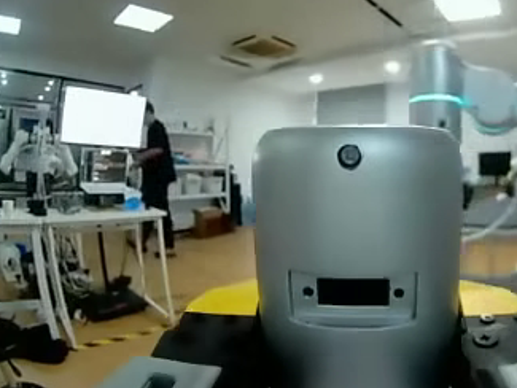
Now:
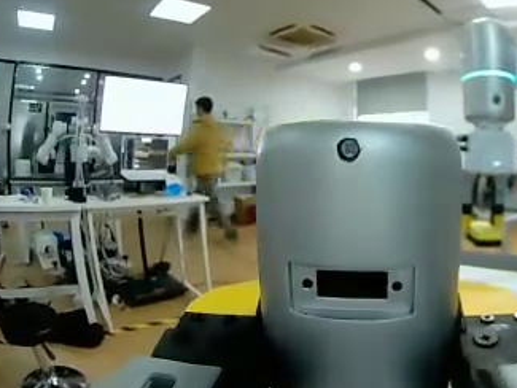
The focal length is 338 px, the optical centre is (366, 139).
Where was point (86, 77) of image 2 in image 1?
[50, 83]
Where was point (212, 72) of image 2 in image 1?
[173, 82]
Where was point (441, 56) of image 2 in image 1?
[401, 68]
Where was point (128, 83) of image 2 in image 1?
[89, 93]
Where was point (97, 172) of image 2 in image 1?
[59, 183]
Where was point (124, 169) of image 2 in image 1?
[84, 181]
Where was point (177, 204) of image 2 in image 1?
[136, 218]
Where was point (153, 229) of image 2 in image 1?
[113, 243]
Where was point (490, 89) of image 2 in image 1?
[436, 113]
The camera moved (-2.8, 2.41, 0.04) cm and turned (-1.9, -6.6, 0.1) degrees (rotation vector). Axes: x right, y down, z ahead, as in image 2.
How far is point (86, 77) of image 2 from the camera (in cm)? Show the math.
Match in image 1: (50, 83)
Lens distortion: too large to triangulate
Depth by eye ≈ 398.0 cm
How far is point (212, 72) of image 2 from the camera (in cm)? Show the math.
Match in image 1: (173, 82)
Lens distortion: too large to triangulate
Depth by eye ≈ 469.4 cm
